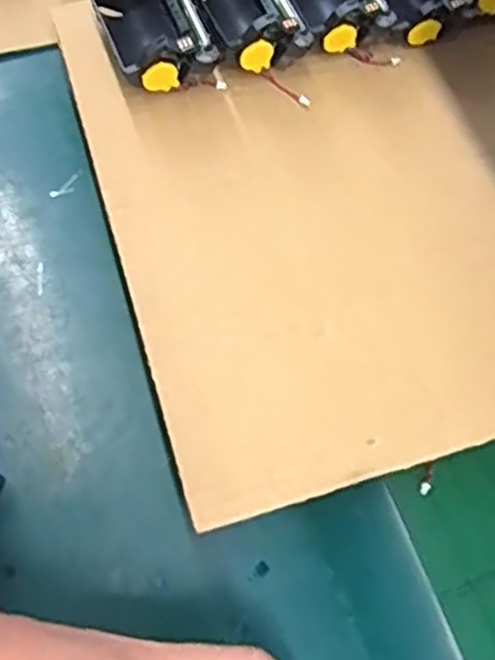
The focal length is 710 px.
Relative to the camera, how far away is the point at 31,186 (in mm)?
411

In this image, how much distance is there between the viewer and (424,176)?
1.347 feet

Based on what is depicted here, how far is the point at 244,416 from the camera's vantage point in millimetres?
357

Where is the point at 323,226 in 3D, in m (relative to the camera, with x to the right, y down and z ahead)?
(0.039, -0.057, 0.388)

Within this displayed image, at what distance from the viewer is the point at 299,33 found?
38.3 centimetres

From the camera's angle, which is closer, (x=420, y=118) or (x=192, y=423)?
(x=192, y=423)

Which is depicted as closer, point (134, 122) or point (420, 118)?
point (134, 122)

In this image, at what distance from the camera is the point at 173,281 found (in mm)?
363

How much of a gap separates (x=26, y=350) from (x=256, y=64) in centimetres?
20.6

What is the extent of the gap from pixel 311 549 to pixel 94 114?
0.253 m

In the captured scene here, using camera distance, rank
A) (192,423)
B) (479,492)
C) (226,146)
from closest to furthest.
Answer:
(192,423)
(226,146)
(479,492)

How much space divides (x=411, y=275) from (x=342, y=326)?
50 millimetres

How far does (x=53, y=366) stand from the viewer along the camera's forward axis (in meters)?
0.392

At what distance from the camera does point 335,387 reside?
0.374 m

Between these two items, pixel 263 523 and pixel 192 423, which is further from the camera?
pixel 263 523

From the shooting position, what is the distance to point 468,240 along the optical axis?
412mm

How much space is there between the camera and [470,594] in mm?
432

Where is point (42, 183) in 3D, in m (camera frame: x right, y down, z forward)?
(-0.125, -0.088, 0.412)

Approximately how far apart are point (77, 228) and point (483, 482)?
0.866 ft

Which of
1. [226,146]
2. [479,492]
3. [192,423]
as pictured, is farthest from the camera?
[479,492]

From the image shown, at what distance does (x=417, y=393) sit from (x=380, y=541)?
82mm

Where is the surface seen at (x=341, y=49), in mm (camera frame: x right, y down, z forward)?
(57, -167, 411)

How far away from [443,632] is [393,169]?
230 millimetres
